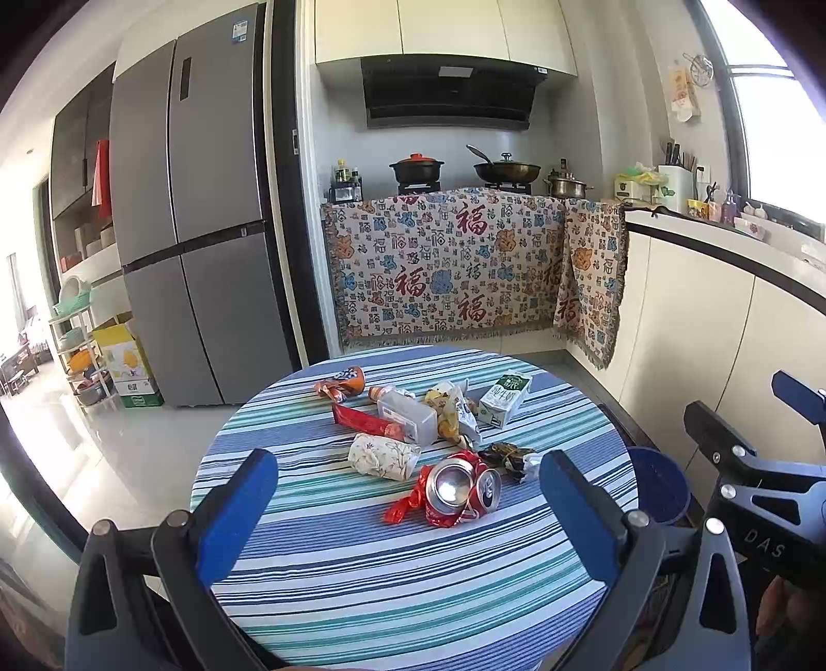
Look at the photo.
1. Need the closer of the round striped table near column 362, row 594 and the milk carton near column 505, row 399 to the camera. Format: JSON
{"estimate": "round striped table"}
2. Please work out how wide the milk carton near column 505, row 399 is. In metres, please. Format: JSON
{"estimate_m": 0.054}
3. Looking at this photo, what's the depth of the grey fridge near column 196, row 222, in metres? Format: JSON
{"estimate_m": 0.964}
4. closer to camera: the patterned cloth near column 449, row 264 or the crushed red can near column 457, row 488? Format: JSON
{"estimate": "crushed red can"}
